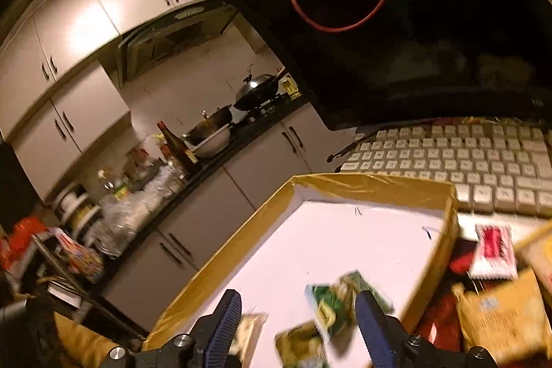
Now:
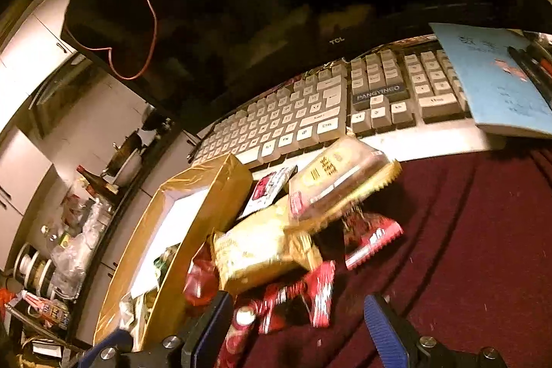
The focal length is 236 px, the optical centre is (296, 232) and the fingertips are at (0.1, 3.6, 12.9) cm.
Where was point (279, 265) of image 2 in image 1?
[537, 350]
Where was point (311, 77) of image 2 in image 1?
[512, 129]
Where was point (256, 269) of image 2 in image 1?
[521, 352]
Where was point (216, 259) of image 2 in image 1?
[464, 328]
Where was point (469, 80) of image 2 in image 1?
out of view
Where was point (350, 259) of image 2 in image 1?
out of view
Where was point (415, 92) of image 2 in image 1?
out of view
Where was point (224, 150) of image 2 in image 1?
[404, 168]
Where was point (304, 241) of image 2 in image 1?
[548, 326]
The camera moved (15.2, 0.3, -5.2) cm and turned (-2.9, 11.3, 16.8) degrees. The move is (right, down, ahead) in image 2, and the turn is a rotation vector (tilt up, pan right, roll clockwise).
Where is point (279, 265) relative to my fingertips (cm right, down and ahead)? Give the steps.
In image 1: (537, 350)
Lens distortion: too large to triangulate
Depth by eye ≈ 15.1 cm
Right of the camera = (x - centre x) * depth / focal length = (279 - 296) * 15.1 / 236 = -1.1 cm
Down from the camera = (y - centre y) * depth / focal length = (265 - 232) * 15.1 / 236 = 2.1 cm
Offset = (right, down, depth) - fingertips = (-1.1, 2.1, 15.1) - (0.1, 3.6, 12.9) = (-1.2, -1.5, 2.2) cm
Would the fingertips close on that exact spot? no
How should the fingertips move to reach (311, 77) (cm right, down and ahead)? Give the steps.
In image 1: (512, 129)
Lens distortion: too large to triangulate
Depth by eye ≈ 25.0 cm
Right of the camera ≈ 1.9 cm
Down from the camera ≈ -19.4 cm
Offset = (right, down, depth) - fingertips = (1.9, -19.4, 25.0) - (0.1, 3.6, 12.9) = (1.8, -23.0, 12.1) cm
Would the fingertips close on that exact spot? no
